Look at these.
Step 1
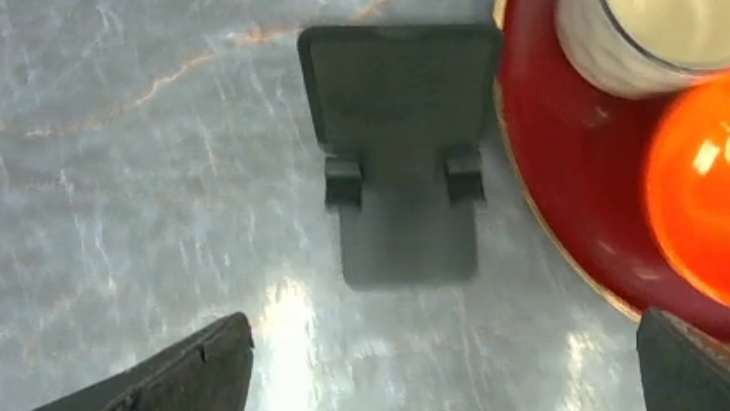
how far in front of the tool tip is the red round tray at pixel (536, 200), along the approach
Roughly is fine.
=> ~6 in
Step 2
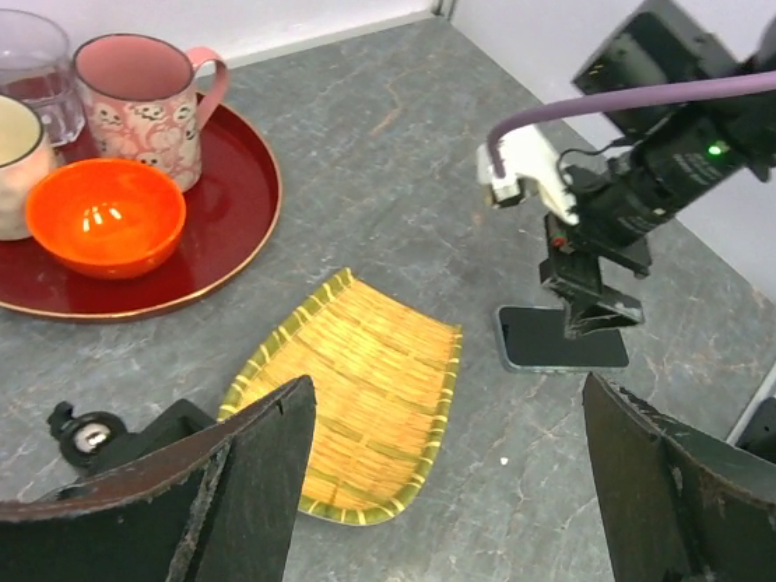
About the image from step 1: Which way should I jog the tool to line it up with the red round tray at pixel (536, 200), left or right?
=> right
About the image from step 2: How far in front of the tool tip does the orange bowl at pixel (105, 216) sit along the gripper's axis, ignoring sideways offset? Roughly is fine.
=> ~11 in
